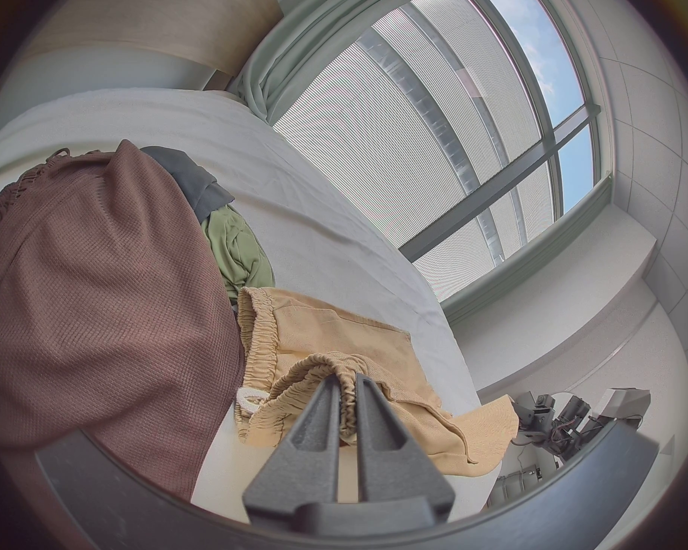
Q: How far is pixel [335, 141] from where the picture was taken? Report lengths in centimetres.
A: 98.4 centimetres
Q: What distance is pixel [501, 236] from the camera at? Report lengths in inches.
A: 55.9 inches
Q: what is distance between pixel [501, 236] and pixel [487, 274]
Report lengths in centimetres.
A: 38.9 centimetres
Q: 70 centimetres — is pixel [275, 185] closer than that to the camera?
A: yep
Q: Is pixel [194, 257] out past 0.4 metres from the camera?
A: nope
